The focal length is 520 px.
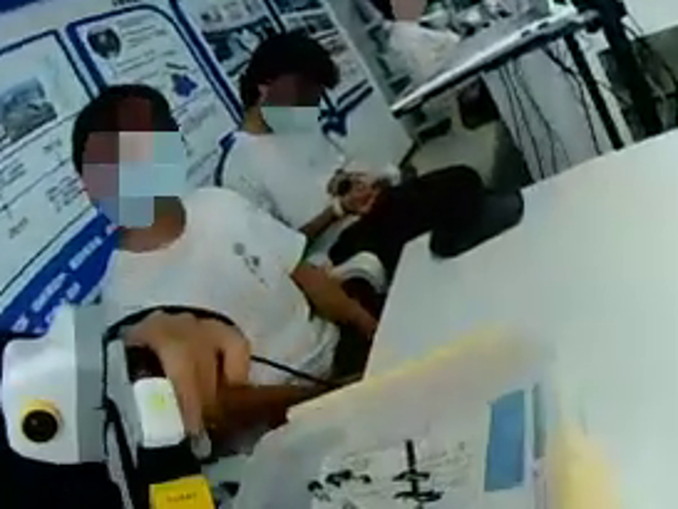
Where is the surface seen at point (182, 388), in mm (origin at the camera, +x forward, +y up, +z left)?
(269, -64, 87)

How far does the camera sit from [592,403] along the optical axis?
0.252 meters

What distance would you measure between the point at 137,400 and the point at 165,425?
0.069 ft

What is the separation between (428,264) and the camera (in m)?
0.583

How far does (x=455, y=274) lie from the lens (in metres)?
0.512

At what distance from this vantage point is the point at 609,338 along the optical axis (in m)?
0.288

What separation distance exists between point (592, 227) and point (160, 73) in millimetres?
2231

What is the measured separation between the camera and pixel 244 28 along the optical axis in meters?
2.910

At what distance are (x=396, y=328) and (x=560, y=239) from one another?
0.570ft

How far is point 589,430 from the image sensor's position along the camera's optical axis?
0.237m

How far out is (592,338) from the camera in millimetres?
298

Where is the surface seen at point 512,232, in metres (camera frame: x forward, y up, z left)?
(0.523, 0.025, -0.178)

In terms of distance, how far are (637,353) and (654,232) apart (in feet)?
0.480

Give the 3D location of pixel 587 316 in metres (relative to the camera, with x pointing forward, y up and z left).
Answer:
(0.322, -0.040, -0.166)

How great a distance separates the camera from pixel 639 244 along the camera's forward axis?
1.174 feet

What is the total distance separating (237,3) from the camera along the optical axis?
2.947 metres
